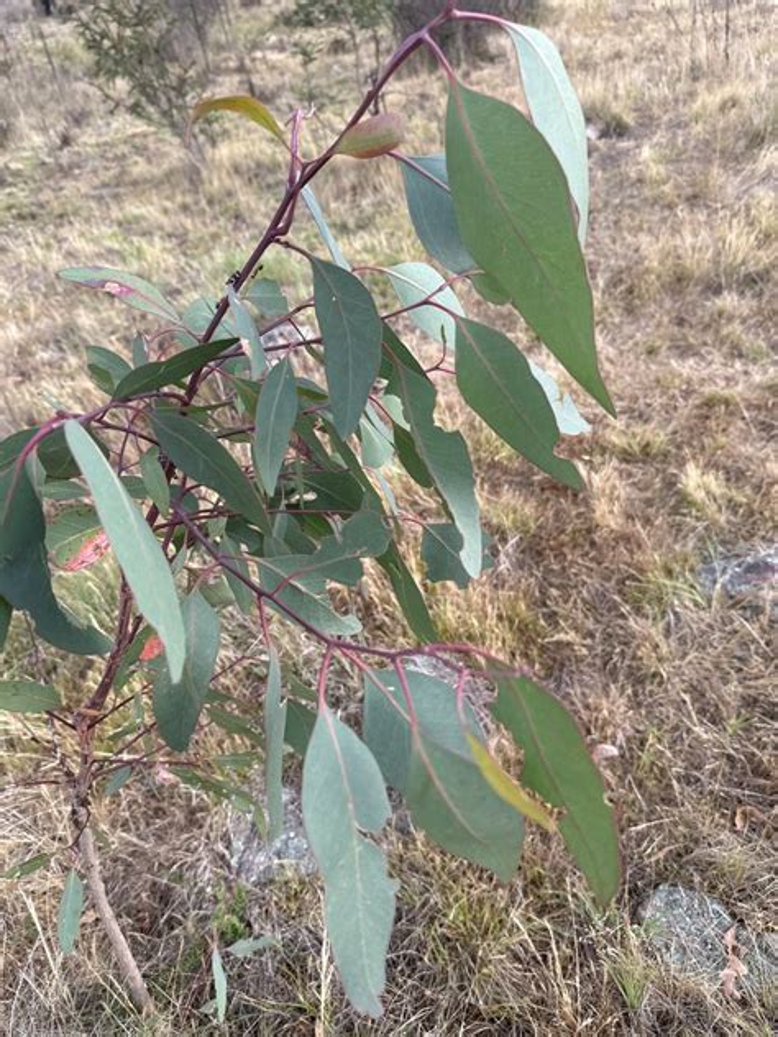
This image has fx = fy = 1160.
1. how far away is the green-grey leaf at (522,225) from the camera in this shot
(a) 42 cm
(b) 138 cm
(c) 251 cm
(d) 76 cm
(a)
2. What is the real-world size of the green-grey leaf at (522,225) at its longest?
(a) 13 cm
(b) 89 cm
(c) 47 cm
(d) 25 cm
(a)
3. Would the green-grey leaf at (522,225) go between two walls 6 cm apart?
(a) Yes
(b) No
(a)
